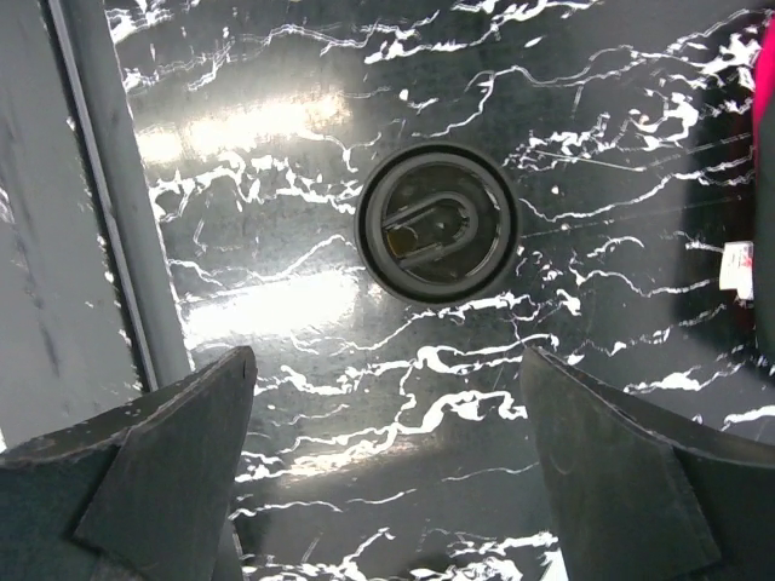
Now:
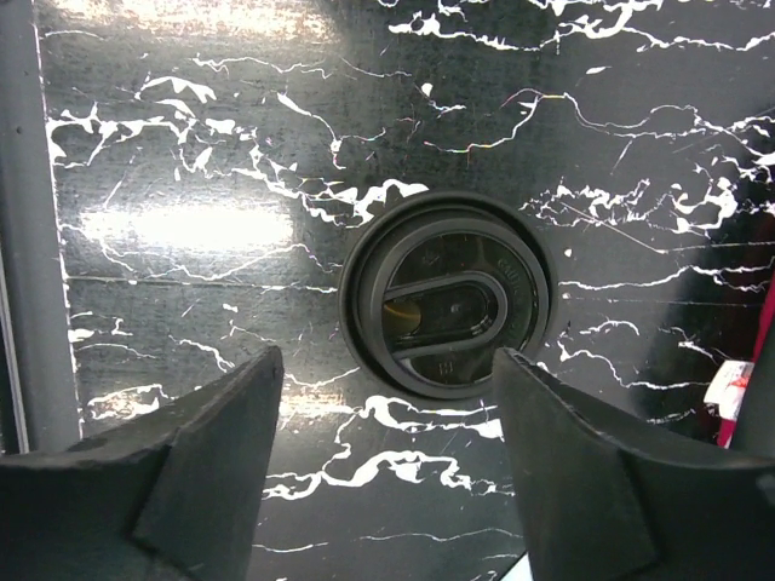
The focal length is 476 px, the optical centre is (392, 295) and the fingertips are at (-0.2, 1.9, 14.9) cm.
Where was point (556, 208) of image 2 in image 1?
[533, 157]
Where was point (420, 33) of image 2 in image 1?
[388, 58]
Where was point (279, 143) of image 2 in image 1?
[305, 164]
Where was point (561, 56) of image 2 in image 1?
[501, 40]
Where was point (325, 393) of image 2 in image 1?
[382, 353]
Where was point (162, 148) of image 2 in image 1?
[226, 190]
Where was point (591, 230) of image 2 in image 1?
[570, 167]
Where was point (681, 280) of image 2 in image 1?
[667, 189]
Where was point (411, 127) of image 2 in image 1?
[399, 126]
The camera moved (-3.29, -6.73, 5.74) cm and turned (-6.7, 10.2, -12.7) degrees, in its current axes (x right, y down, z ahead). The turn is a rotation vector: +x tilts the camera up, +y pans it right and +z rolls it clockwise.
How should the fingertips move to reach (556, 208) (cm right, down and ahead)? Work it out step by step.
In image 1: (533, 157)
Lens distortion: small
Without the rotation = (533, 157) rotated by (6.7, -10.2, 12.7) degrees = (481, 127)
Shift in y = 127 - 208 = -81 px
Pixels from centre = 127 - 295 = -168 px
Depth = (focal length * move down - pixels from centre * move ahead) / shift = (476 * (-6.73) - (-168) * 5.74) / (-81) = (-3203.48 - (-964.32)) / (-81) = -2239.16 / (-81) = 27.6 cm
Right of the camera = (x - centre x) * depth / focal length = (556 - 392) * 27.6 / 476 = 9.5 cm
Down from the camera = (y - centre y) * depth / focal length = (208 - 295) * 27.6 / 476 = -5.0 cm
From the fingertips = (right, down, depth) - fingertips = (9.5, -5.0, 27.6) - (-0.2, 1.9, 14.9) = (9.7, -6.9, 12.7) cm
Between the fingers? no
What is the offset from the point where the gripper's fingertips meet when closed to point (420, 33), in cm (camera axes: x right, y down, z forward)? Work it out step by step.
In image 1: (388, 58)
Lens distortion: small
Without the rotation = (388, 58) rotated by (6.7, -10.2, 12.7) degrees = (363, -22)
Shift in x = 363 - 420 = -57 px
Pixels from centre = 363 - 392 = -29 px
Depth = (focal length * move right - pixels from centre * move ahead) / shift = (476 * (-3.29) - (-29) * 5.74) / (-57) = (-1566.04 - (-166.46)) / (-57) = -1399.58 / (-57) = 24.6 cm
Right of the camera ~ 1.5 cm
Down from the camera ~ -13.7 cm
From the fingertips = (right, down, depth) - fingertips = (1.5, -13.7, 24.6) - (-0.2, 1.9, 14.9) = (1.7, -15.6, 9.7) cm
Between the fingers? no
